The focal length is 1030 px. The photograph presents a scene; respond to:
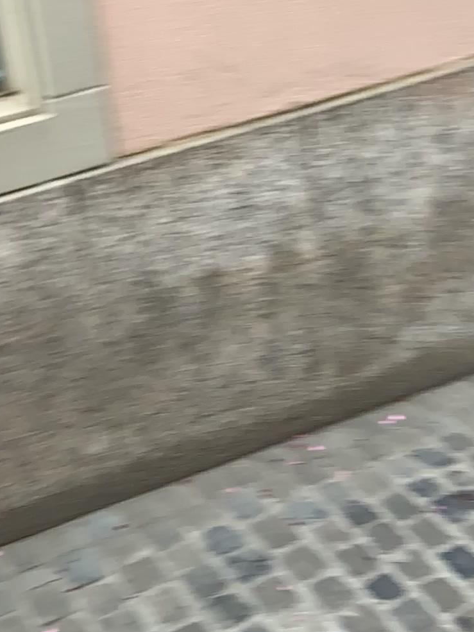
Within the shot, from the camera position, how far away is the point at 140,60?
2.15 metres

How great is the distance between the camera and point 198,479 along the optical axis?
260 centimetres

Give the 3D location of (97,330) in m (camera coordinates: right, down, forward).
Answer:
(-0.31, 0.03, 2.32)

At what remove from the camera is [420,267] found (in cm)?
275

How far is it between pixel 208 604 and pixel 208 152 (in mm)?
967

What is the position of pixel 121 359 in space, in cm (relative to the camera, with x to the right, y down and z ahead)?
(-26, 10, 239)

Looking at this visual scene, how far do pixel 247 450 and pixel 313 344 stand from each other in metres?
0.32

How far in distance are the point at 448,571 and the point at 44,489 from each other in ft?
3.01

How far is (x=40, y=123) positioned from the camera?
2.09 m

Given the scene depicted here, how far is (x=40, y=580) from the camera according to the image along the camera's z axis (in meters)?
2.29

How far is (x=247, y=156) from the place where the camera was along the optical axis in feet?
7.73

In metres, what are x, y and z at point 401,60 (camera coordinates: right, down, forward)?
(0.41, -0.63, 2.50)

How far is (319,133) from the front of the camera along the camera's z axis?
95.8 inches

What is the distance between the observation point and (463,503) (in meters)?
2.52

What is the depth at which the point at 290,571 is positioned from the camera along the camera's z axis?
2.32 metres
